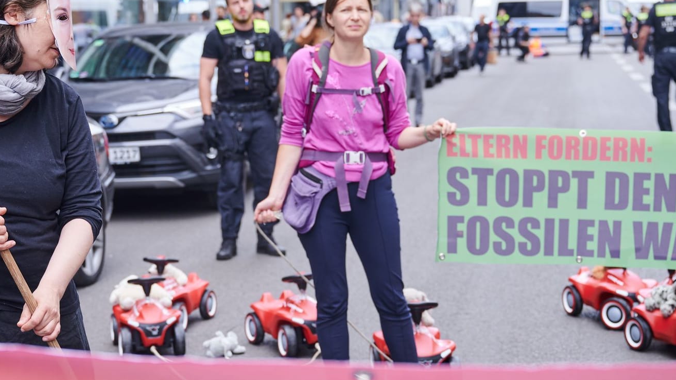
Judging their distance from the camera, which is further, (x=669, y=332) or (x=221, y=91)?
(x=221, y=91)

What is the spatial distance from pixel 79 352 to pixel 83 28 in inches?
891

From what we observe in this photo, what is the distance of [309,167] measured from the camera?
14.9 ft

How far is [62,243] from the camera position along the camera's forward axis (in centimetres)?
301

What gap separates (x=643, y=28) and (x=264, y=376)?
13.8 metres

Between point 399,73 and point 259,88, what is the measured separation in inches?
152

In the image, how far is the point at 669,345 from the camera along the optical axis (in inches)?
241

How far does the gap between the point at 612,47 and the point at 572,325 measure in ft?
171

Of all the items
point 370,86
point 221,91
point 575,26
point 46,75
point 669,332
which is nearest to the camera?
point 46,75

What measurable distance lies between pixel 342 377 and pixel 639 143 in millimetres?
3273

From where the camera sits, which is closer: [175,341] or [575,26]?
[175,341]

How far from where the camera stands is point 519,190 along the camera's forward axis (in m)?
5.19

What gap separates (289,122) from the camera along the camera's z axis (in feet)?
14.9

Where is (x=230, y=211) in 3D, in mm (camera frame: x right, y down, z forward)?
(-799, 164, 8624)

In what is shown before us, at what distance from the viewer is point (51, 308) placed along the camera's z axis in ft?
9.50

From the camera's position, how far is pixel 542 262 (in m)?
5.25

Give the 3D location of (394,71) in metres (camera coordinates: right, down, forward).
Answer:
(0.22, -0.47, 4.55)

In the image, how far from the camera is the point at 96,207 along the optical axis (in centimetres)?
316

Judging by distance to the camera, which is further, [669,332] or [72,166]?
[669,332]

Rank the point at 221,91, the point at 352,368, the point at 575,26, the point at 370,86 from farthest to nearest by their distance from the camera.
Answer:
the point at 575,26, the point at 221,91, the point at 370,86, the point at 352,368

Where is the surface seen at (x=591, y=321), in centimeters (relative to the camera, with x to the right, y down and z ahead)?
(147, 76, 665)

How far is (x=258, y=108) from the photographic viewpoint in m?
8.38

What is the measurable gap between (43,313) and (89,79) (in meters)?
8.91
